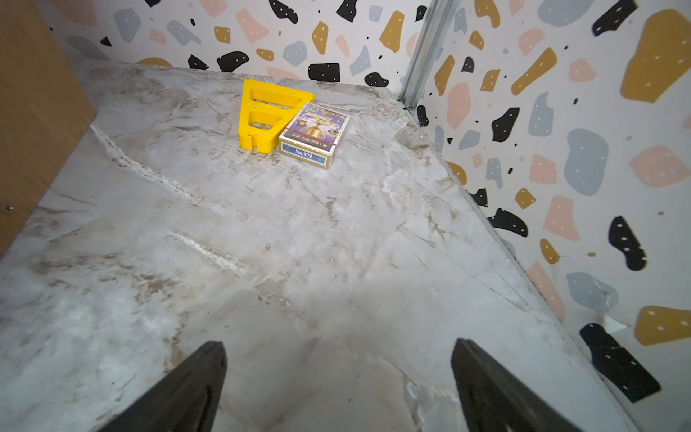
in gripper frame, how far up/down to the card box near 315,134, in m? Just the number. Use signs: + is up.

0.042

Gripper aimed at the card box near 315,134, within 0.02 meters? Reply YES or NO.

NO

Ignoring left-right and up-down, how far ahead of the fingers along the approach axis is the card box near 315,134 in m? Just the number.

0.220

